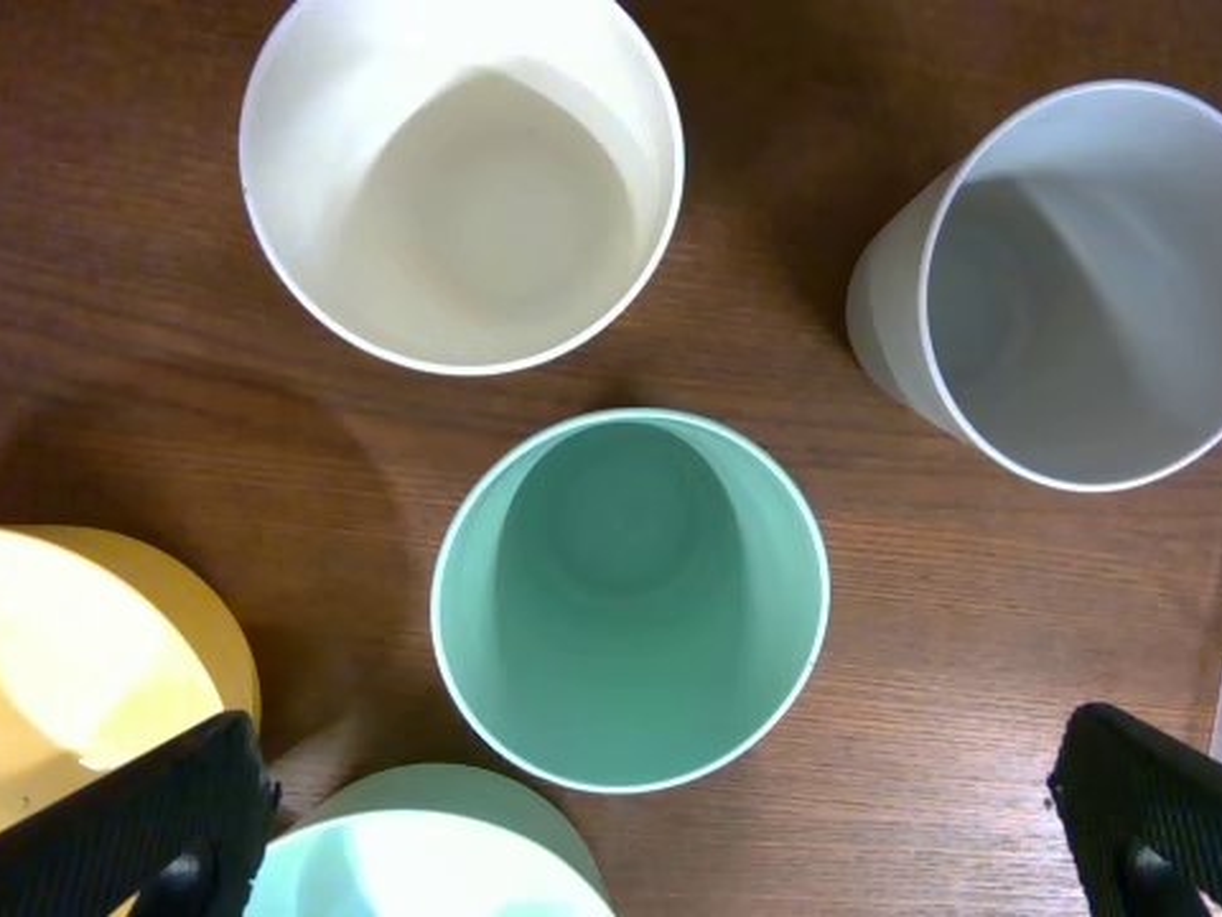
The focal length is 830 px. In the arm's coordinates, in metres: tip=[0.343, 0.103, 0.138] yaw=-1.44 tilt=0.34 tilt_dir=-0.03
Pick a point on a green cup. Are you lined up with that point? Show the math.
Green cup: pixel (632, 576)
Spot straight below the gripper: (639, 518)
Error right in the picture ≈ -0.002 m
Error up in the picture ≈ -0.018 m
Picture right, in the arm's axes = (cos(yaw), sin(yaw)) = (cos(-1.44), sin(-1.44)) = (0.130, -0.991)
Picture up, in the arm's axes = (-sin(yaw), cos(yaw)) = (0.991, 0.130)
Move = error right × picture right + error up × picture up = -0.002 × (0.130, -0.991) + (-0.018) × (0.991, 0.130) = (-0.018, 0.000) m
Goal = tip + move = (0.343, 0.103) + (-0.018, 0.000) = (0.325, 0.103) m
Distance to move = √((-0.018)² + 0.000²) = 0.018 m
Lined up (within 0.02 m)? 0.018 < 0.02, so yes
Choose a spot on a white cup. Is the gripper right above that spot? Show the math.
White cup: pixel (1073, 284)
Spot straight below the gripper: (639, 518)
Error right in the picture ≈ 0.116 m
Error up in the picture ≈ 0.066 m
Picture right, in the arm's axes = (cos(yaw), sin(yaw)) = (cos(-1.44), sin(-1.44)) = (0.130, -0.991)
Picture up, in the arm's axes = (-sin(yaw), cos(yaw)) = (0.991, 0.130)
Move = error right × picture right + error up × picture up = 0.116 × (0.130, -0.991) + 0.066 × (0.991, 0.130) = (0.080, -0.106) m
Goal = tip + move = (0.343, 0.103) + (0.080, -0.106) = (0.423, -0.003) m
Distance to move = √(0.080² + (-0.106)²) = 0.133 m
Lined up (within 0.02 m)? 0.133 ≥ 0.02, so no
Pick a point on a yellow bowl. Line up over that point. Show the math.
Yellow bowl: pixel (49, 645)
Spot straight below the gripper: (639, 518)
Error right in the picture ≈ -0.169 m
Error up in the picture ≈ -0.037 m
Picture right, in the arm's axes = (cos(yaw), sin(yaw)) = (cos(-1.44), sin(-1.44)) = (0.130, -0.991)
Picture up, in the arm's axes = (-sin(yaw), cos(yaw)) = (0.991, 0.130)
Move = error right × picture right + error up × picture up = -0.169 × (0.130, -0.991) + (-0.037) × (0.991, 0.130) = (-0.059, 0.163) m
Goal = tip + move = (0.343, 0.103) + (-0.059, 0.163) = (0.284, 0.266) m
Distance to move = √((-0.059)² + 0.163²) = 0.173 m
Lined up before the move (within 0.02 m)? 0.173 ≥ 0.02, so no
